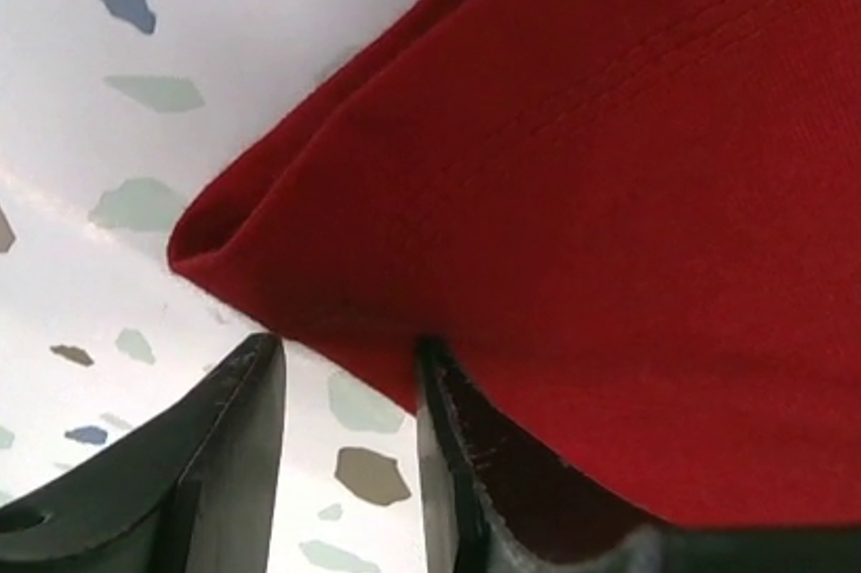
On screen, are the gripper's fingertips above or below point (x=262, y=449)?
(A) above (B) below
(A)
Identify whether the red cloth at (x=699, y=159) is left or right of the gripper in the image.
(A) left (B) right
(B)
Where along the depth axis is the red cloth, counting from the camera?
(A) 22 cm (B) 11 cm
(B)
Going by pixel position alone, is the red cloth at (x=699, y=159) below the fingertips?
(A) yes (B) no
(B)
